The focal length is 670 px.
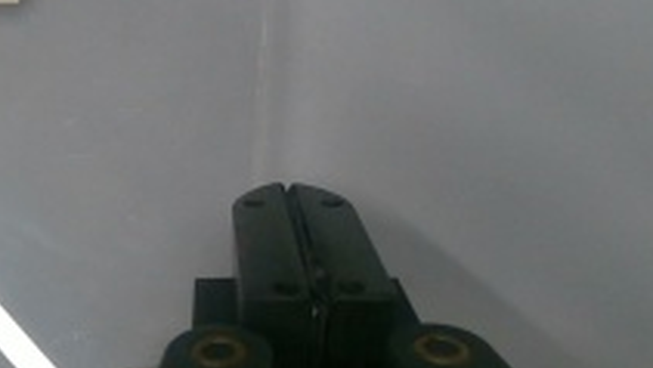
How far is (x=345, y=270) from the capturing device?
84 millimetres

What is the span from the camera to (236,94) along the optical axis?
153mm

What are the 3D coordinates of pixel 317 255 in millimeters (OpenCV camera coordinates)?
(-1, 9, 89)

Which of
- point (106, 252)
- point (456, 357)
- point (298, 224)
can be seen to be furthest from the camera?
point (106, 252)

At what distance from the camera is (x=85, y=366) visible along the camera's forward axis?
14.0 centimetres

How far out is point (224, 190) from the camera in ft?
0.490

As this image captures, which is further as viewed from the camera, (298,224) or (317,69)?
(317,69)

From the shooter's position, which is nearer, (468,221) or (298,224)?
(298,224)

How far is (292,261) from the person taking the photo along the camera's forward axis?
0.283ft

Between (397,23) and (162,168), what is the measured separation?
62 mm

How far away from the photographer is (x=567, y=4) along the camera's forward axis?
0.514 feet

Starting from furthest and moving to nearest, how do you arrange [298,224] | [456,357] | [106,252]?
[106,252] → [298,224] → [456,357]

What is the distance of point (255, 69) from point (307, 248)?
71 millimetres

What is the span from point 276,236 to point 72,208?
0.246ft

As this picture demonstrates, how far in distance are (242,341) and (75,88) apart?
101 mm

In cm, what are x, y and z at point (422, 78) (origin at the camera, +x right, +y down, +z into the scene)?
(2.1, -2.3, 15.4)

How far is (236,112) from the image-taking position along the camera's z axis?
15.2cm

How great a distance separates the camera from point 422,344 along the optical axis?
0.076 m

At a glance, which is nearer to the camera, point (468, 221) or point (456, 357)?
point (456, 357)

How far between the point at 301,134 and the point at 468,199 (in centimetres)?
3.9

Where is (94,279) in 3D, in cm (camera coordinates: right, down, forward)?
(-5.2, 2.2, 14.5)

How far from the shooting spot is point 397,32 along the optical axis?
0.510 feet

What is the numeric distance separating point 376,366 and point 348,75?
0.283ft
